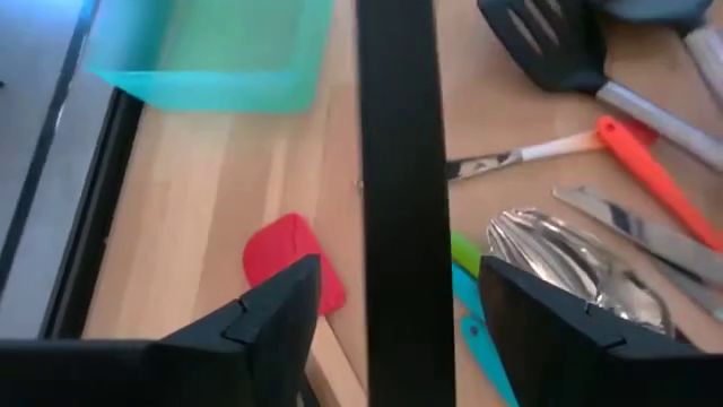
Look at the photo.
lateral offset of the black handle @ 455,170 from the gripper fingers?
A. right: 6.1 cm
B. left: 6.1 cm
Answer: A
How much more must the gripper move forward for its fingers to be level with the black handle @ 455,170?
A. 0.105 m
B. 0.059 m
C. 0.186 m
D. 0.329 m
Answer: C
